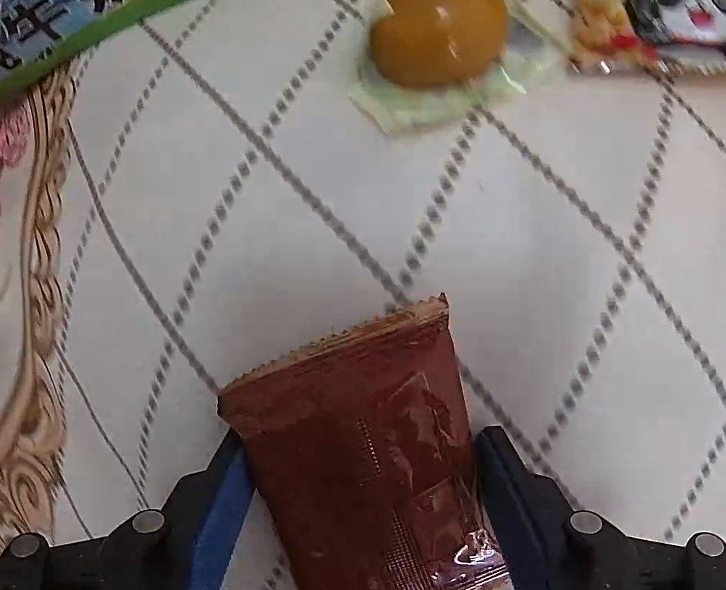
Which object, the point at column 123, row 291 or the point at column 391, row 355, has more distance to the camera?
point at column 123, row 291

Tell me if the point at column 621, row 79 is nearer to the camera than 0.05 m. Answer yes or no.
No

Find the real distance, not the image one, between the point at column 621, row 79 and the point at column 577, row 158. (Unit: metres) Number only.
0.038

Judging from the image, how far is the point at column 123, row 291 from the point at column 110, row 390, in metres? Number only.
0.040

